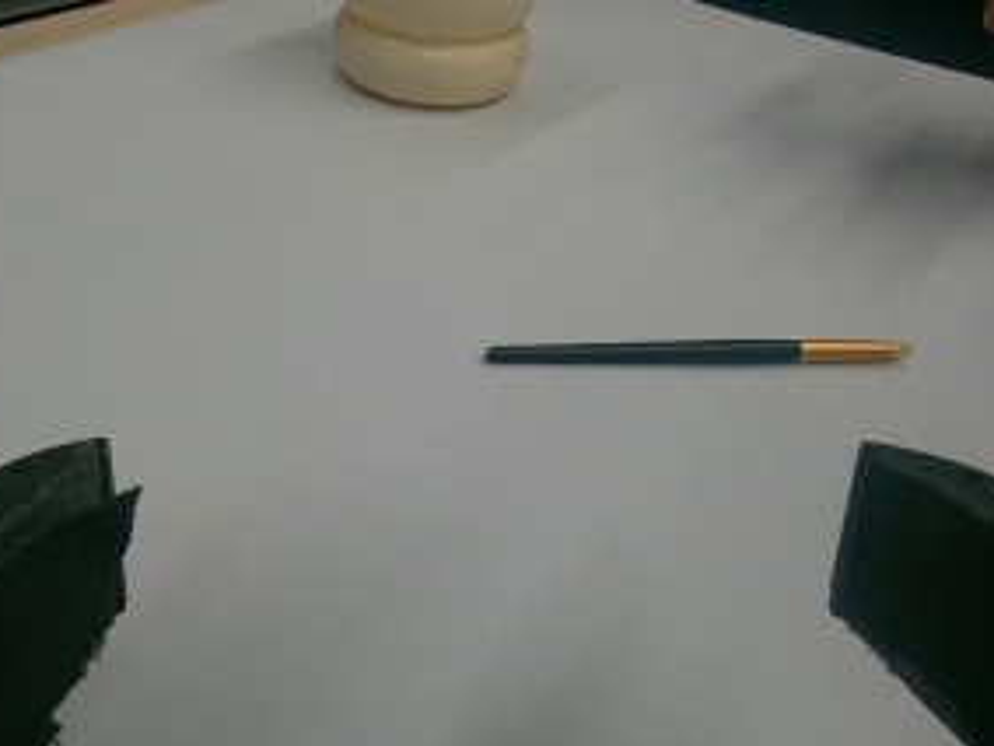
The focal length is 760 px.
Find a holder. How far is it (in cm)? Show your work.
Pixel: (432, 47)
Opposite edges: (337, 54), (526, 54)
Apparent size = 526 - 337 = 189 px
Physical size: about 9.6 cm
Depth = focal length * physical size / apparent size = 760 * 9.6 / 189 = 38.6 cm
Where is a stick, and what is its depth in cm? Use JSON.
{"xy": [691, 351], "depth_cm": 25.7}
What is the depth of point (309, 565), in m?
0.19
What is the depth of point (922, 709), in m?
0.18
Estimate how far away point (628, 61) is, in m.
0.45
